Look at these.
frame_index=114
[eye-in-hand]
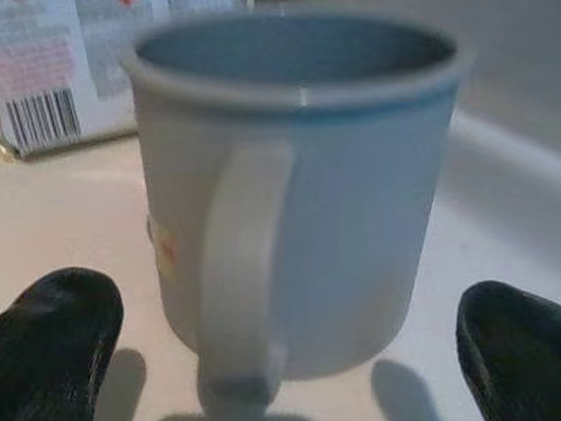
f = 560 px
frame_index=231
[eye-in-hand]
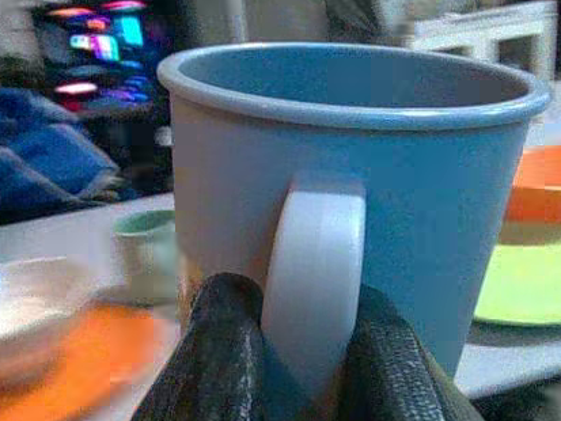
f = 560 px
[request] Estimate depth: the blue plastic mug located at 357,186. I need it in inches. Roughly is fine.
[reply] 4 inches
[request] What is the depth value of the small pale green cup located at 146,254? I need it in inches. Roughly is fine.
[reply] 19 inches
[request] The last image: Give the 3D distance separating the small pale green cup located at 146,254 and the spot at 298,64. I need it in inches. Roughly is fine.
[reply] 14 inches
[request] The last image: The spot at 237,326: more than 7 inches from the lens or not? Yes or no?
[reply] no
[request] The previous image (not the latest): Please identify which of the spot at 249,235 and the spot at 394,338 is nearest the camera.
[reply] the spot at 249,235
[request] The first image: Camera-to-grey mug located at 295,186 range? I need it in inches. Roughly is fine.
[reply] 4 inches
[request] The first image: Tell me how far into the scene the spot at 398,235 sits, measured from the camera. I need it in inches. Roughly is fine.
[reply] 5 inches
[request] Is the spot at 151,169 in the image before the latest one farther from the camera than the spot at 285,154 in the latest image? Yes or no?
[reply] yes
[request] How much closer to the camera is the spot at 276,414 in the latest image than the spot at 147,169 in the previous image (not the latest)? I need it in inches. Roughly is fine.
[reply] 2 inches
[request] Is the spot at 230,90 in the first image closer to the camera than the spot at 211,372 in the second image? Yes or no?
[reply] no
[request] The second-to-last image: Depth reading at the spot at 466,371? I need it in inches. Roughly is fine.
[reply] 4 inches
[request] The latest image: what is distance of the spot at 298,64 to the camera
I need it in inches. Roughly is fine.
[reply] 6 inches
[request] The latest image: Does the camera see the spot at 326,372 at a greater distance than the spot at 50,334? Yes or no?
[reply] no
